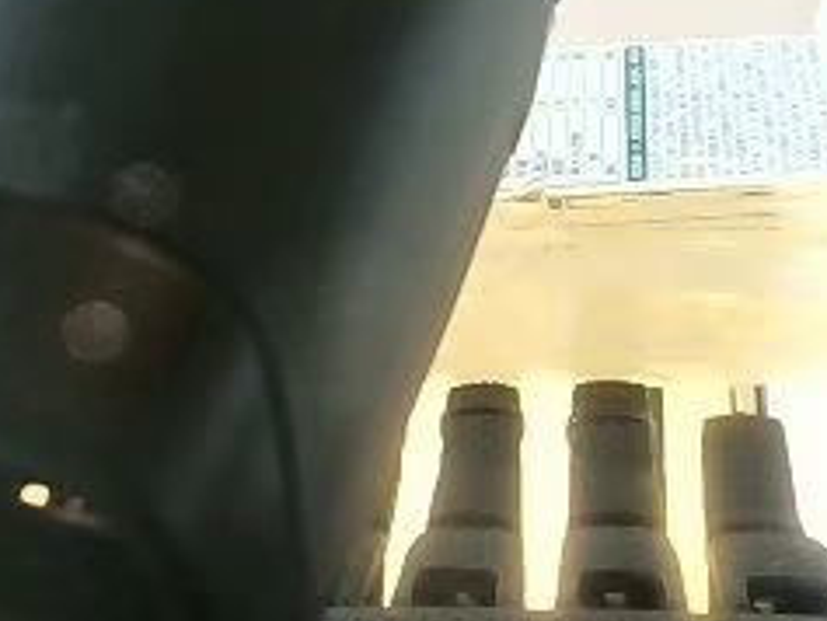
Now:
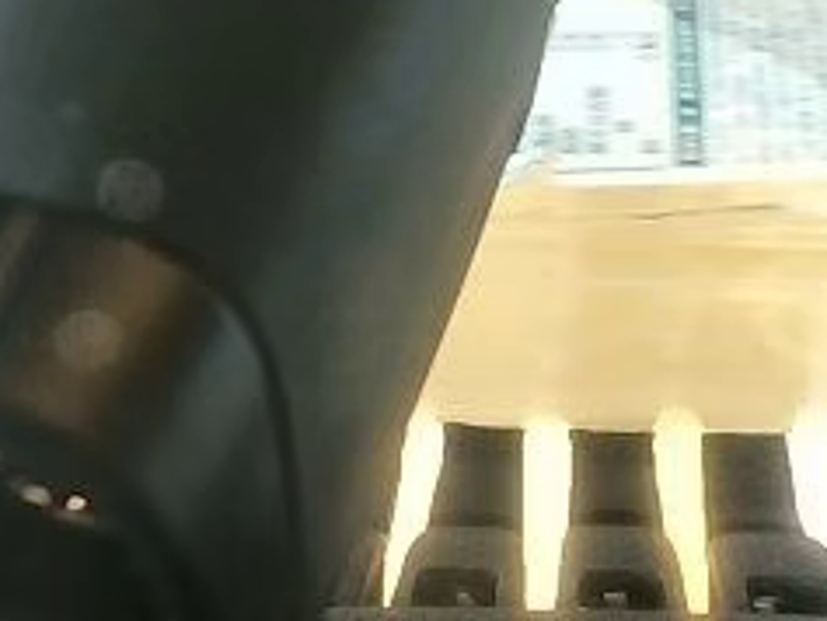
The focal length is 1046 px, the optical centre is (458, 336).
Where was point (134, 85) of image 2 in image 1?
on the gripper
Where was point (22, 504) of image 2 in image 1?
on the gripper
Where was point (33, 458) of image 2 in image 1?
on the gripper
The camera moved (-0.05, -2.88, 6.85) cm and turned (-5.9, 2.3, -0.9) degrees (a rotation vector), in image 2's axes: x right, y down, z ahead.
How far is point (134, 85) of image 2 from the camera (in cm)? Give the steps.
In image 1: it moves with the camera, so can't triangulate
Estimated depth ≈ 5.5 cm
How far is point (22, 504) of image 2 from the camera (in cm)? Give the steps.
In image 1: it moves with the camera, so can't triangulate
Estimated depth ≈ 5.2 cm
